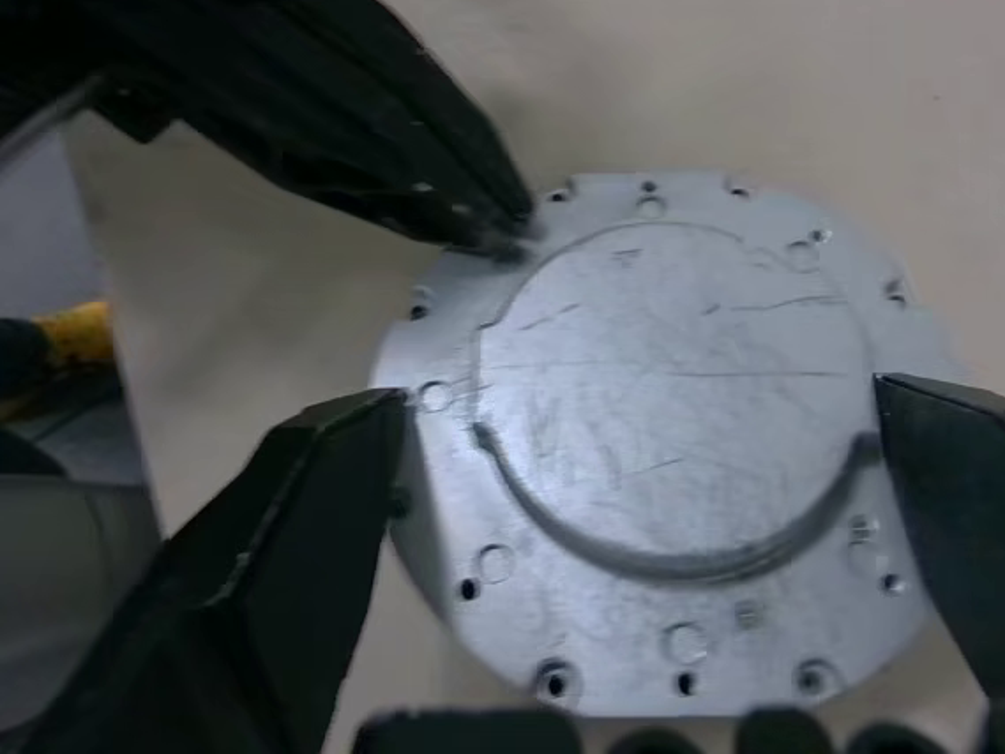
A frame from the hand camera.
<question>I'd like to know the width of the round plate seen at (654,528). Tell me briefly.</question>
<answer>The round plate seen at (654,528) is approximately 6.4 centimetres in width.</answer>
